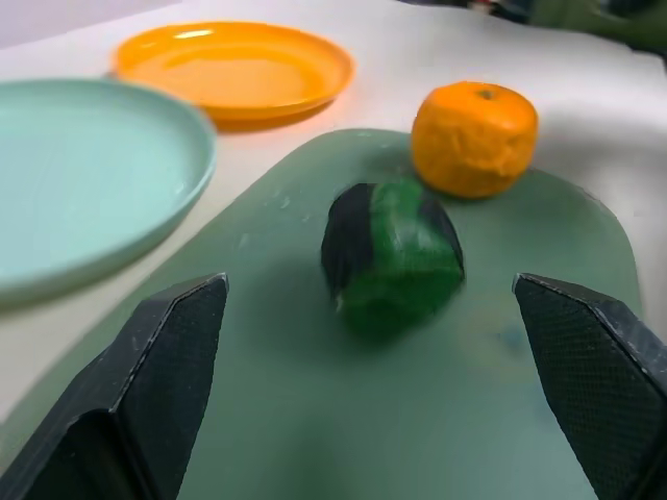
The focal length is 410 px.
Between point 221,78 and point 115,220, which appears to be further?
point 221,78

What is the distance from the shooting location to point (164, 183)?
0.235 meters

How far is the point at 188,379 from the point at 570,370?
7.2 centimetres

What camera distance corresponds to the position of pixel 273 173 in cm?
25.5

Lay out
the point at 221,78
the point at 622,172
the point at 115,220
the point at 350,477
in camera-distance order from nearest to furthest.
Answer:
the point at 350,477 → the point at 115,220 → the point at 622,172 → the point at 221,78

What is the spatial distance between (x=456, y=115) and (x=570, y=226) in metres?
0.094

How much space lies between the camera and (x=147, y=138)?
0.268 metres

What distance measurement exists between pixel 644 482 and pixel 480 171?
0.180 m

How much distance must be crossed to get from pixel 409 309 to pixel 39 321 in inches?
5.88

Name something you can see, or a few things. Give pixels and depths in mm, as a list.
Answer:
- green ball (393, 256): 137 mm

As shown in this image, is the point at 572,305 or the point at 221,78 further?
the point at 221,78

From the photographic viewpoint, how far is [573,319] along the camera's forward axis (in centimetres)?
7.7

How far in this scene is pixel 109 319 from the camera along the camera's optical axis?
16.9 cm

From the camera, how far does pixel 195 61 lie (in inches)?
14.89

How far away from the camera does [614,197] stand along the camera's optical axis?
26.4cm

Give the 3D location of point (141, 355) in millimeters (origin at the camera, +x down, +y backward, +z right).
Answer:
(16, -62, -29)

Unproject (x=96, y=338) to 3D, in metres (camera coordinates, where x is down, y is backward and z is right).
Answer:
(0.034, -0.162, -0.094)

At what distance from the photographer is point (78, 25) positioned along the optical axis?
44.3 centimetres
